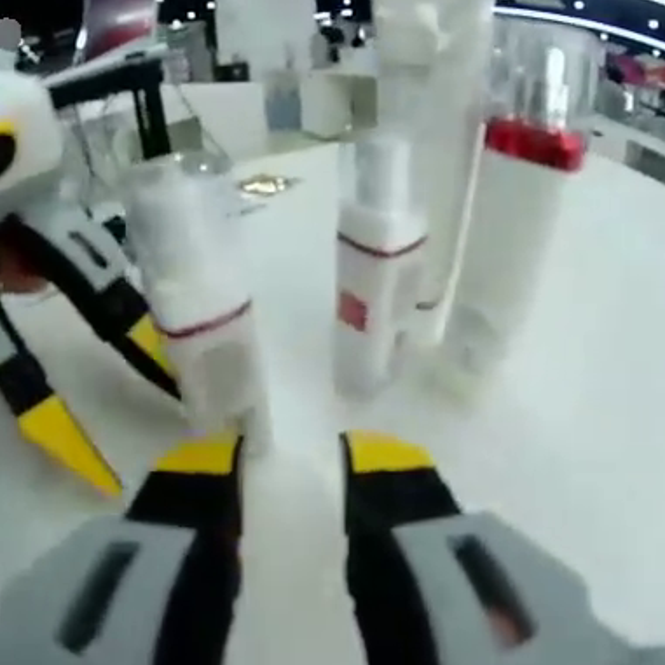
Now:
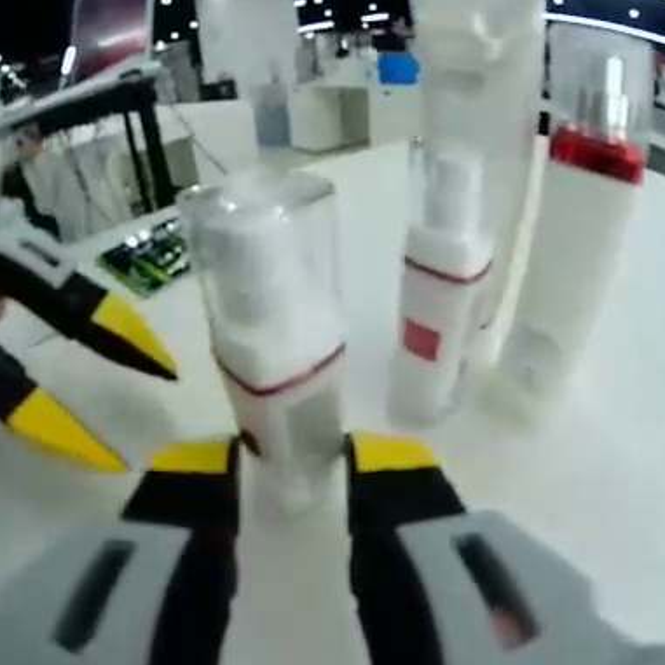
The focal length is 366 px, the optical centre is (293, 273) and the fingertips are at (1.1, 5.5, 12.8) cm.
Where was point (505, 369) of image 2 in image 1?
[446, 349]
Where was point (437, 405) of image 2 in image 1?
[374, 376]
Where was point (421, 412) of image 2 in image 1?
[362, 383]
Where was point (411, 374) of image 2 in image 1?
[350, 346]
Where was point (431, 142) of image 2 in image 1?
[381, 127]
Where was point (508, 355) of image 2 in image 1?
[450, 336]
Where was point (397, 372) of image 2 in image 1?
[338, 344]
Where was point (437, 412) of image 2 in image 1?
[375, 383]
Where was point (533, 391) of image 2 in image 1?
[470, 370]
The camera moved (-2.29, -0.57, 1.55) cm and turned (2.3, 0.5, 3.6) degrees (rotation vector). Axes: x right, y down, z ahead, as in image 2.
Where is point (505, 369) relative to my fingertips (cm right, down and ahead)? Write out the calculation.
Same point in image 1: (446, 349)
Lens distortion: too large to triangulate
Estimated depth ≈ 14.1 cm
Right of the camera ≈ 9.5 cm
Down from the camera ≈ 4.3 cm
Offset = (right, down, depth) − fingertips = (9.5, 4.3, 14.1) − (1.1, 5.5, 12.8) = (8.4, -1.2, 1.3) cm
Between the fingers? no
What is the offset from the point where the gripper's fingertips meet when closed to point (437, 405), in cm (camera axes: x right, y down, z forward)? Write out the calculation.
Same point in image 1: (374, 376)
Lens distortion: too large to triangulate
Estimated depth ≈ 13.5 cm
Right of the camera ≈ 5.9 cm
Down from the camera ≈ 5.4 cm
Offset = (right, down, depth) − fingertips = (5.9, 5.4, 13.5) − (1.1, 5.5, 12.8) = (4.8, -0.1, 0.7) cm
Between the fingers? maybe
